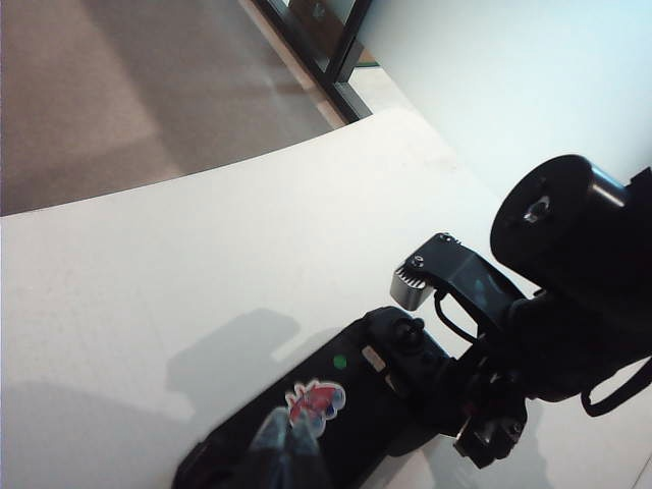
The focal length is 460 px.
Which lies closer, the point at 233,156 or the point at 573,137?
the point at 573,137

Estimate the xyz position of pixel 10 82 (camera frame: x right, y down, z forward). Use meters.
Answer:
(-0.943, -0.477, 1.345)

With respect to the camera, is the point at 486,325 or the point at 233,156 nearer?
the point at 486,325

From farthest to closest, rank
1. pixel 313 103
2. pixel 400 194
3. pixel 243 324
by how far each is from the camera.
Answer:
pixel 313 103
pixel 400 194
pixel 243 324

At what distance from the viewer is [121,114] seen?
4.710 ft

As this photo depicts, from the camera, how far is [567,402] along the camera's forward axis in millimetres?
433

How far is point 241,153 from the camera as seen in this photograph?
1535 mm

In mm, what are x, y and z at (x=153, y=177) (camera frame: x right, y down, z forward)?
(-528, -198, 1351)

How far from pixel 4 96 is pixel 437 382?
149.9 cm

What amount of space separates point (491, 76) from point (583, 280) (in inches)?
49.51

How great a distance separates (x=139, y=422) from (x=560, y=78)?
1224mm

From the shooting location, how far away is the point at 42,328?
30.1 cm

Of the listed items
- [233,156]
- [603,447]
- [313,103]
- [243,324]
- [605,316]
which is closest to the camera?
[605,316]

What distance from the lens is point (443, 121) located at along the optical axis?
4.876ft

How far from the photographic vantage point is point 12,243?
0.323 metres

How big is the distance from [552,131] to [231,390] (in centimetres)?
116.4

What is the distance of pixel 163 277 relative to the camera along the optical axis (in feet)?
1.154

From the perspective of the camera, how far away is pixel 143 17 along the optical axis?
172.6 centimetres

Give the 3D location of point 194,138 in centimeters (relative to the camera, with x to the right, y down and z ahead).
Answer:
(-45.3, -34.7, 149.4)

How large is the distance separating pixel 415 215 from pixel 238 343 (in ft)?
0.809

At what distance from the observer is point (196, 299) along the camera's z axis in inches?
13.86

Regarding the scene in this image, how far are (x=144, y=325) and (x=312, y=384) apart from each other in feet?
0.411

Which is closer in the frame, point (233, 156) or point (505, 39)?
point (505, 39)
